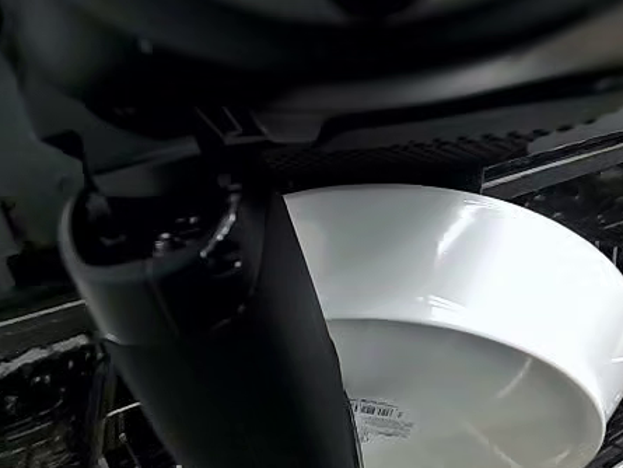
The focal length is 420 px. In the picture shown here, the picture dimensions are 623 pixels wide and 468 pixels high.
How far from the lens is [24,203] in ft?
0.485

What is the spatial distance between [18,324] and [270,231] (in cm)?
13.9

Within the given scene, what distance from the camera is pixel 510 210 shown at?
119mm

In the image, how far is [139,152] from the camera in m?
0.059

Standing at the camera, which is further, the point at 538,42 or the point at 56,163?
the point at 56,163

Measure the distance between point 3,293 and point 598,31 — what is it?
17.6 cm

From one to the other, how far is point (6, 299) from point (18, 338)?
0.015m

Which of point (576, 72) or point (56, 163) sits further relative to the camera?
point (56, 163)

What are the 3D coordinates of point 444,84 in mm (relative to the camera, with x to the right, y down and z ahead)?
(15, -17, 50)

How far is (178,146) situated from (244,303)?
2.3 cm

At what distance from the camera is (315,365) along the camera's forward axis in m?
0.068

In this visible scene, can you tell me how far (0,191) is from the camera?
0.473 ft

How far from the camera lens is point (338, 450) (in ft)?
0.241

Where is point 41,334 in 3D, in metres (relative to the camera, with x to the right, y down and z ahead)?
(-0.098, 0.037, 0.155)

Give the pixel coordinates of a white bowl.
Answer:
(472,349)

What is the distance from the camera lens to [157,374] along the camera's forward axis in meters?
0.060

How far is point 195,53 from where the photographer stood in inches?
1.90
